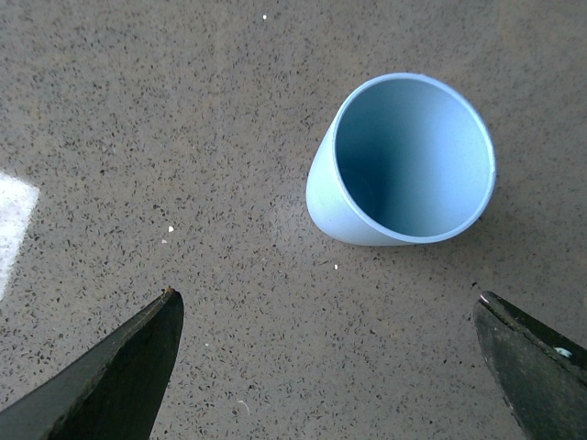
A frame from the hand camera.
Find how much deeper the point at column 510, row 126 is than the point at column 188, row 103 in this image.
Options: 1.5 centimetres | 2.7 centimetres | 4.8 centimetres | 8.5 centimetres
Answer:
4.8 centimetres
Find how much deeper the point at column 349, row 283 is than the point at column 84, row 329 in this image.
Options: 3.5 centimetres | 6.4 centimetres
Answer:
3.5 centimetres
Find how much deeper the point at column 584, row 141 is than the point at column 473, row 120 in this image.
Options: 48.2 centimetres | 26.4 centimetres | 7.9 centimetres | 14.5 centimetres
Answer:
14.5 centimetres
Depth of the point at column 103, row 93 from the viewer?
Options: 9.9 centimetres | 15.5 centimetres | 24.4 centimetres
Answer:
24.4 centimetres
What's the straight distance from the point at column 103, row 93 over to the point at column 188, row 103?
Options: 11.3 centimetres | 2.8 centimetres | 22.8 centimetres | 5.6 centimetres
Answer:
5.6 centimetres
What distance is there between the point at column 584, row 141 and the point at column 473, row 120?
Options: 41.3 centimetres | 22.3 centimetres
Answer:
22.3 centimetres
